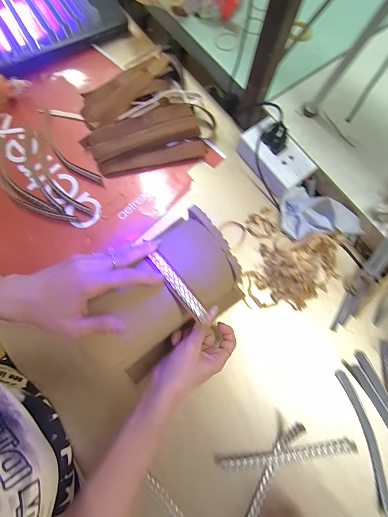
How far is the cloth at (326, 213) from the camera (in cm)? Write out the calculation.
Endpoints: (281, 226), (359, 221)
Real size: about 12.9 cm
Size in the image = sqrt((359 - 281)^2 + (226 - 221)^2) = 78 px
Focal length: about 240 px
Depth = focal length * real size / size in the image = 240 * 12.9 / 78 = 39.7 cm
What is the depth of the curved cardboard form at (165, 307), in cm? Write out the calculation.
Endpoints: (92, 356), (227, 242)
Real size: about 23.0 cm
Size in the image = sqrt((227 - 92)^2 + (356 - 242)^2) = 177 px
Depth = focal length * real size / size in the image = 240 * 23.0 / 177 = 31.2 cm
